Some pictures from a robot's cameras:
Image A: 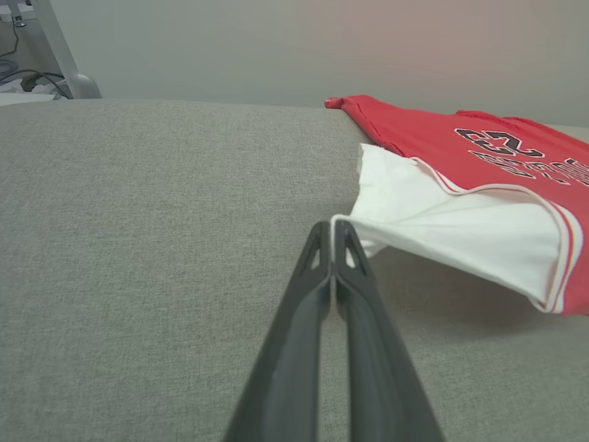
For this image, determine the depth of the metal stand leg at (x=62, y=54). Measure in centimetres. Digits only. 50.5
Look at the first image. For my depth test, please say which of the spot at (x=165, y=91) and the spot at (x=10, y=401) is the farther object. spot at (x=165, y=91)
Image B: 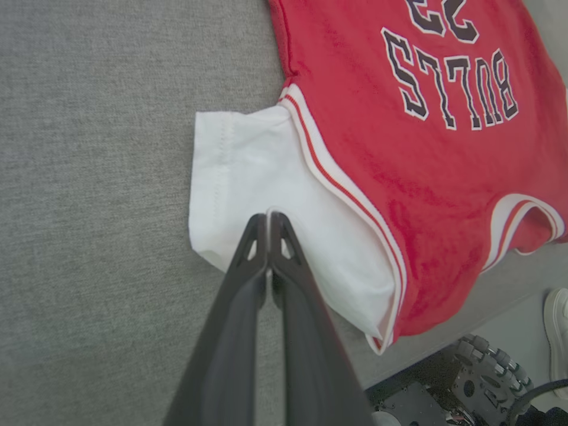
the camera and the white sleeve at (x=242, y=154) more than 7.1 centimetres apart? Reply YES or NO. YES
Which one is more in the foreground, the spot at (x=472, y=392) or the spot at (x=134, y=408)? spot at (x=134, y=408)
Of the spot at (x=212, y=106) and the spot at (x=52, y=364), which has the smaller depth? spot at (x=52, y=364)
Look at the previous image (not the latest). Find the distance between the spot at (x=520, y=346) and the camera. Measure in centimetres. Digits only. 19.1
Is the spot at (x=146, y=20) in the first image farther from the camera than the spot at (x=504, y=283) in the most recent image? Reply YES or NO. YES
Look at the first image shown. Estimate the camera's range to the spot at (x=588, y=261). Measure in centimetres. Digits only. 13.6
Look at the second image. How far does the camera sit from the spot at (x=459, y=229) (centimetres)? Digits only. 18.7
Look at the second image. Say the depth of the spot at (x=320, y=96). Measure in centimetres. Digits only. 17.1
